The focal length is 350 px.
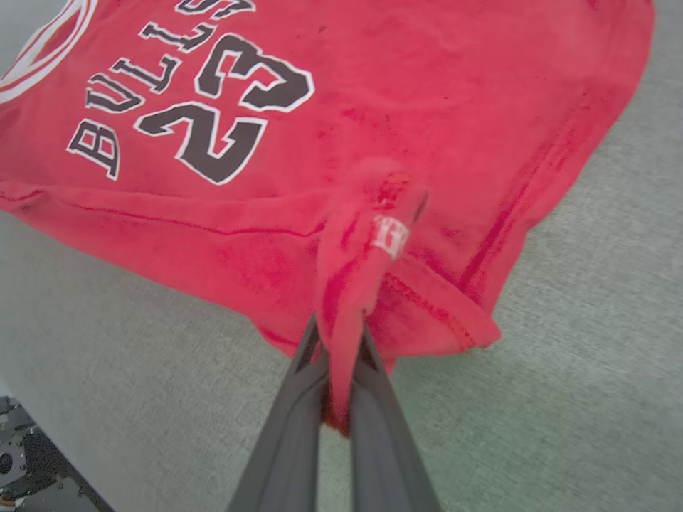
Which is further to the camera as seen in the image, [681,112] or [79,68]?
[79,68]

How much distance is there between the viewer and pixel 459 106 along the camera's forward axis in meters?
0.162

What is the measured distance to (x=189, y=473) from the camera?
157 millimetres

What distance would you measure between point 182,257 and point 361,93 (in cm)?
12.0

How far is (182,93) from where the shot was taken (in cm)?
20.4

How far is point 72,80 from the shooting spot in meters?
0.236

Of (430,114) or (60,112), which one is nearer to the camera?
(430,114)

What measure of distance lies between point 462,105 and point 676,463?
16.0cm

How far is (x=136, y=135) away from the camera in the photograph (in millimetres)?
201

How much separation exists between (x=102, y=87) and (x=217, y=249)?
0.526ft

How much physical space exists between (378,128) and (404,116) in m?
0.013

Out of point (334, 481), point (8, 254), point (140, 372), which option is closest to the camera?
point (334, 481)

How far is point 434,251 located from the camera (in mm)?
146

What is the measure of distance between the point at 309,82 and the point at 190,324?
140 mm

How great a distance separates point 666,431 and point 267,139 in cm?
20.5

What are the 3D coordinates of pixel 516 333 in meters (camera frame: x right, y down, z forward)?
(0.070, 0.031, 0.144)

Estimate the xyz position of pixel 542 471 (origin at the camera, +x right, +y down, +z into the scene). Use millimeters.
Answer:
(73, 79, 129)

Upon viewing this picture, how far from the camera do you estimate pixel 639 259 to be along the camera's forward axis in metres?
0.145

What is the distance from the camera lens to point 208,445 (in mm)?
158

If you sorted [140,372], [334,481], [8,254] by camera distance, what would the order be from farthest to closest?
1. [8,254]
2. [140,372]
3. [334,481]

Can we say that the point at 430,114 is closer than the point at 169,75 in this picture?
Yes

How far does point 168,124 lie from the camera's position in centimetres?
19.8

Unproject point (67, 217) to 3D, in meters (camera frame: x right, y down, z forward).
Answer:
(-0.154, -0.022, 0.190)
